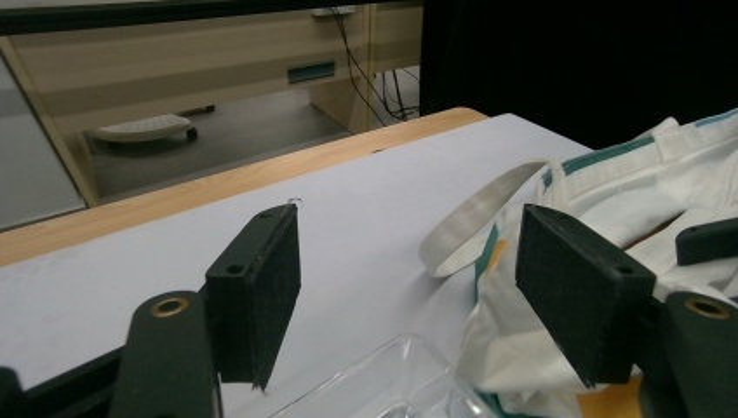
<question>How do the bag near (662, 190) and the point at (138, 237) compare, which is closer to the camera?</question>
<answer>the bag near (662, 190)</answer>
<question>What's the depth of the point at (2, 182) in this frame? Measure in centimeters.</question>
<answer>111.5 centimeters</answer>
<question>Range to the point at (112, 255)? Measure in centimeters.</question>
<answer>36.0 centimeters</answer>
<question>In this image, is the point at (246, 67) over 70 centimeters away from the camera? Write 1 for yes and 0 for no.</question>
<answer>1</answer>
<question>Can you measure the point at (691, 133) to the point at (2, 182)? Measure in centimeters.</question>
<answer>158.0 centimeters</answer>
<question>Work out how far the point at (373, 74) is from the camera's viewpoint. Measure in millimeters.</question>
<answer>1681 millimeters</answer>
